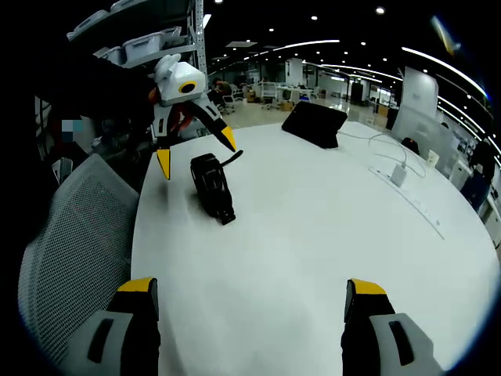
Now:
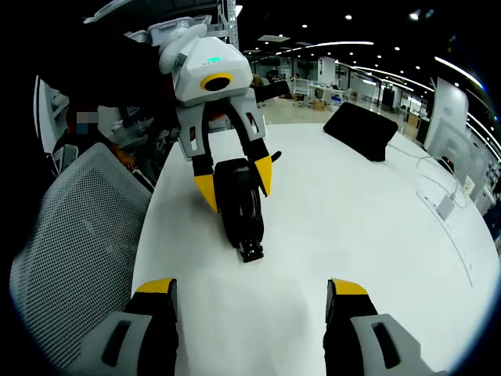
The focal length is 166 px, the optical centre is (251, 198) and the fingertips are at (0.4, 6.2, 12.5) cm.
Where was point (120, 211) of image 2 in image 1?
[116, 211]
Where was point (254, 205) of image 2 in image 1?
[222, 180]
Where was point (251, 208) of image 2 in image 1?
[220, 183]
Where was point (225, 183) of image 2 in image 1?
[199, 170]
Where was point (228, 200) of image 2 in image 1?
[202, 182]
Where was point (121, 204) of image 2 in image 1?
[117, 205]
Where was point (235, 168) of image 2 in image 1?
[205, 159]
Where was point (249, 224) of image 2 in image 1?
[221, 197]
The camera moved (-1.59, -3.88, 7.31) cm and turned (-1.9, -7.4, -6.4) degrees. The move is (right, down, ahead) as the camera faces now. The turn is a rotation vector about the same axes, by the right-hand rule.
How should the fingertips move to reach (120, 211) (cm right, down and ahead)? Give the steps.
In image 1: (116, 211)
Lens distortion: too large to triangulate
Depth by eye ≈ 22.4 cm
Right of the camera ≈ -22.9 cm
Down from the camera ≈ 2.3 cm
From the fingertips = (right, down, depth) - fingertips = (-22.9, 2.3, 22.4) - (0.4, 6.2, 12.5) = (-23.3, -3.9, 9.9) cm
Between the fingers? no
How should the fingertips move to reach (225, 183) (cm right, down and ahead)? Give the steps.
In image 1: (199, 170)
Lens distortion: too large to triangulate
Depth by eye ≈ 16.2 cm
Right of the camera = (x - centre x) * depth / focal length = (225 - 251) * 16.2 / 166 = -2.5 cm
Down from the camera = (y - centre y) * depth / focal length = (183 - 198) * 16.2 / 166 = -1.5 cm
From the fingertips = (right, down, depth) - fingertips = (-2.5, -1.5, 16.2) - (0.4, 6.2, 12.5) = (-2.9, -7.7, 3.7) cm
Between the fingers? no
